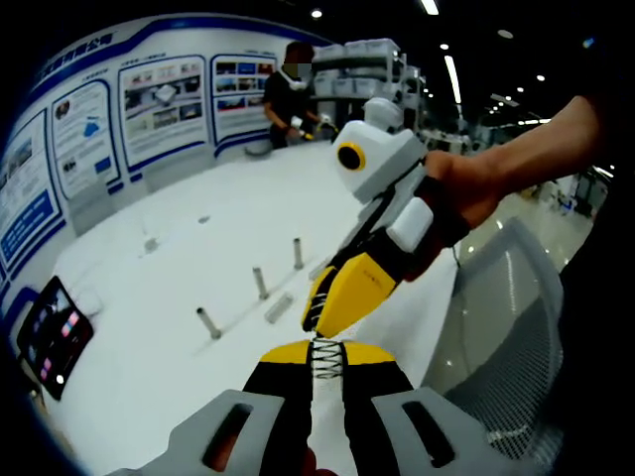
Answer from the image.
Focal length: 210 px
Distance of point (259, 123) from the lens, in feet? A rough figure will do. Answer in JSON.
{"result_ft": 7}

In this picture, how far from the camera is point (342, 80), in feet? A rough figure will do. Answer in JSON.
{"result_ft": 7}

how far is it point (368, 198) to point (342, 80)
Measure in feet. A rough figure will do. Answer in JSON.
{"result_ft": 9}

